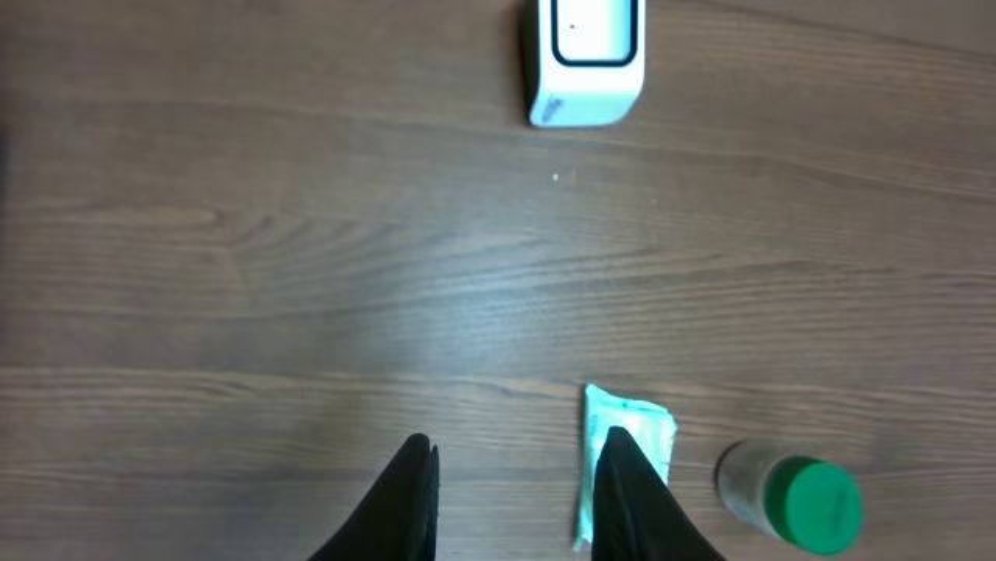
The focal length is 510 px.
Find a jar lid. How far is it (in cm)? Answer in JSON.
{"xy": [814, 508], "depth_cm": 37.0}
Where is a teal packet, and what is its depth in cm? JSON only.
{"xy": [641, 418], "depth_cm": 42.1}
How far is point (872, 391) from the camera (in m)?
0.49
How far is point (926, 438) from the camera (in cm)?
49.5
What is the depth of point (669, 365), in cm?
44.9
